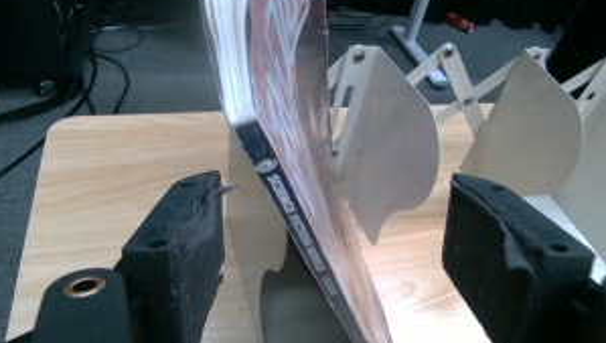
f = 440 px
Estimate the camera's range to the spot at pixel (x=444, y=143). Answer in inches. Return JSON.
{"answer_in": 19.8}
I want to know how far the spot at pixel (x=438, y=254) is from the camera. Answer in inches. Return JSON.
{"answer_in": 15.2}
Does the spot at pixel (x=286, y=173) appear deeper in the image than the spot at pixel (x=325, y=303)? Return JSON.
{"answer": false}
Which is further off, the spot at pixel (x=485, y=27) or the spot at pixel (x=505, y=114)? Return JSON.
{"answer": "spot at pixel (x=485, y=27)"}
